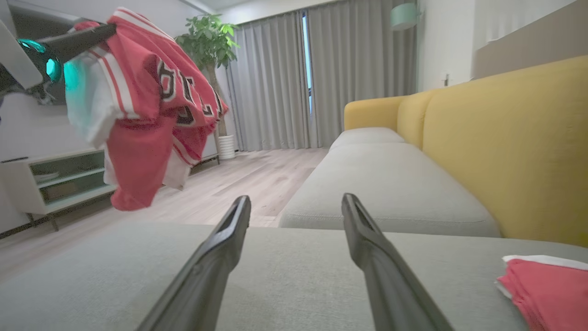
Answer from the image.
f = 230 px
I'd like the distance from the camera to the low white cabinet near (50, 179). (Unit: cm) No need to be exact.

approx. 159 cm

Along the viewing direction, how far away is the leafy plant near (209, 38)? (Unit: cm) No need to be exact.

approx. 293 cm

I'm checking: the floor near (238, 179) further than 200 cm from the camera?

yep

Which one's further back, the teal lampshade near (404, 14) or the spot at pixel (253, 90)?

the spot at pixel (253, 90)

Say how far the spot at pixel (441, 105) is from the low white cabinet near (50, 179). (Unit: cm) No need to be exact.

approx. 260 cm

